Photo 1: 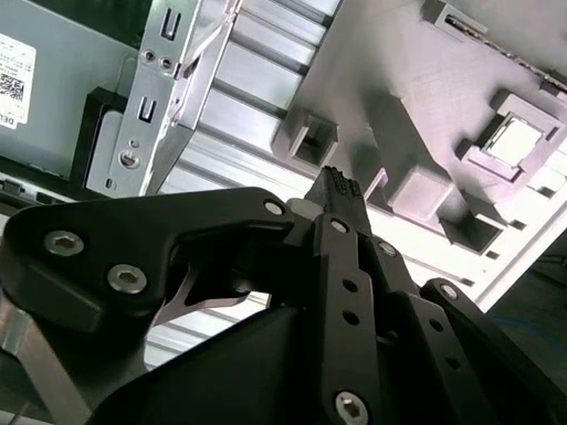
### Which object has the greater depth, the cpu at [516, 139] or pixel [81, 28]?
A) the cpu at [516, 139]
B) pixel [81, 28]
A

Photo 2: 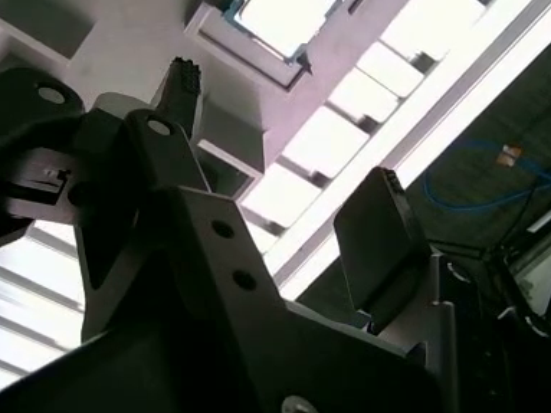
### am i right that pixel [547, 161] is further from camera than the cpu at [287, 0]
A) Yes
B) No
A

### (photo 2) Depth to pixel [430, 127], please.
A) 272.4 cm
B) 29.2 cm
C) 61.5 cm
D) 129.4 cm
B

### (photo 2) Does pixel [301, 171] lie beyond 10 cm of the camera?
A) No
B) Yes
B

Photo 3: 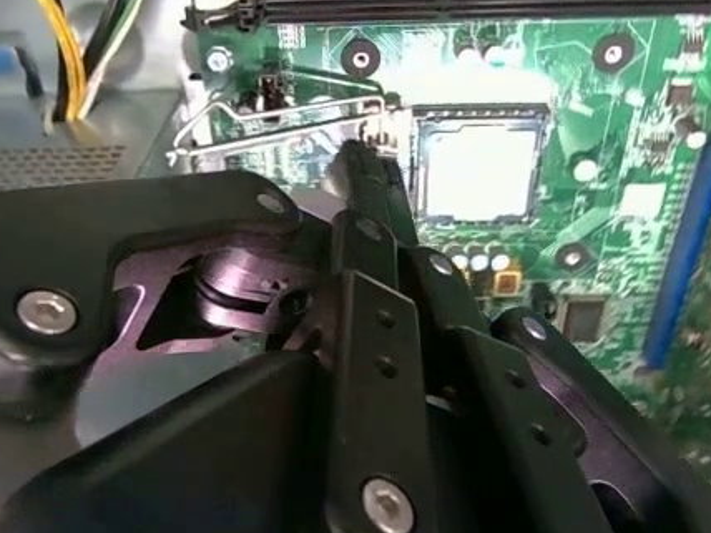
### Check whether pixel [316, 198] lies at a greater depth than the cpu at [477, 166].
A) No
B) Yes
A

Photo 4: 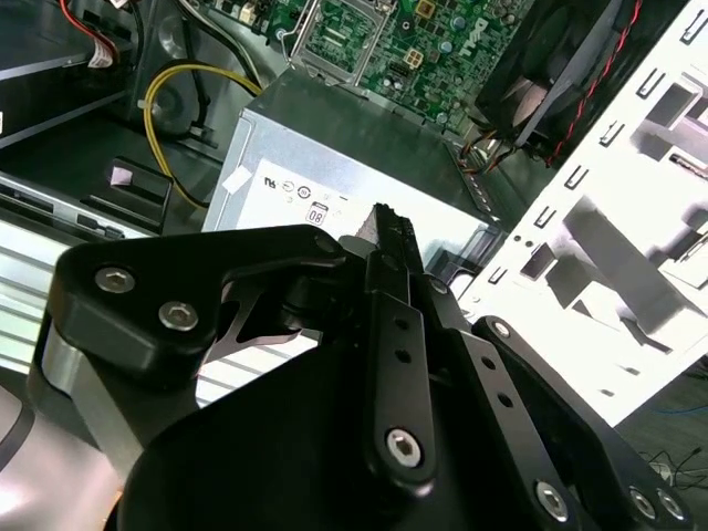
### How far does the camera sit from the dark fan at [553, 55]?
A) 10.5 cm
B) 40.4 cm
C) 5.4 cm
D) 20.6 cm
D

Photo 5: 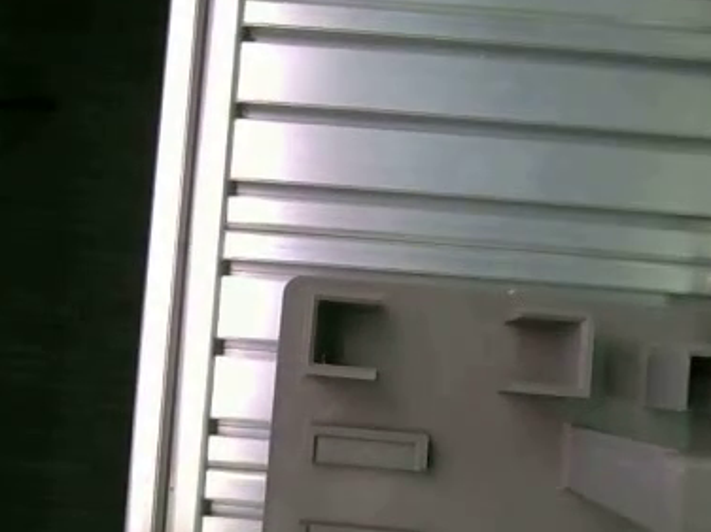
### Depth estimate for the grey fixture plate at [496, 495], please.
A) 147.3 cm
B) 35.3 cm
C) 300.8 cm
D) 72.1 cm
B

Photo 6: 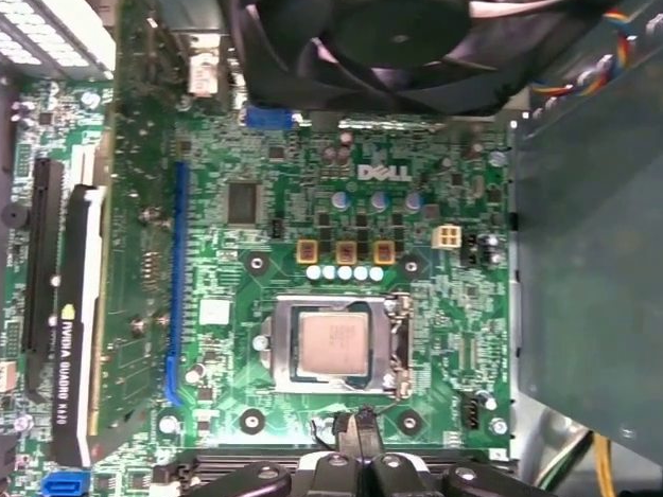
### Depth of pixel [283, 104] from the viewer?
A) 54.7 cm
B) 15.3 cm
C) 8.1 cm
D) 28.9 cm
B

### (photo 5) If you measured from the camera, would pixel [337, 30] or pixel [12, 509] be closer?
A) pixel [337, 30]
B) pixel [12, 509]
A

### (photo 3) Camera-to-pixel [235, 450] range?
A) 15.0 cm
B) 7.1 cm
B

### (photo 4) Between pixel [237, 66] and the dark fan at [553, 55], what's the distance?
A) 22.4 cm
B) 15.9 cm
A

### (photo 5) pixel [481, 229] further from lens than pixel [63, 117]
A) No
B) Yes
A

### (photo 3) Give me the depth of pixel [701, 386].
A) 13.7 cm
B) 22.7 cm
B

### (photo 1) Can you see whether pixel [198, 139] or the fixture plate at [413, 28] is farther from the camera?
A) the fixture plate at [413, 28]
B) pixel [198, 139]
B

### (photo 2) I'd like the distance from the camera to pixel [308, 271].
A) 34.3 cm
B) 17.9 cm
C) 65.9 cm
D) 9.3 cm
A

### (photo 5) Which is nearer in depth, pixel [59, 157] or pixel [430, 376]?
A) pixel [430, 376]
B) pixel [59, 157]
A

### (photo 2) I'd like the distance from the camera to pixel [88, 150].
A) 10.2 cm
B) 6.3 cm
A

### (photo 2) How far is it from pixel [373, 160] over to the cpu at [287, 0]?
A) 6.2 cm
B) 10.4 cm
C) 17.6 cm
B

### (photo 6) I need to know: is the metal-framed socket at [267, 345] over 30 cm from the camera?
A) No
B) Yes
A

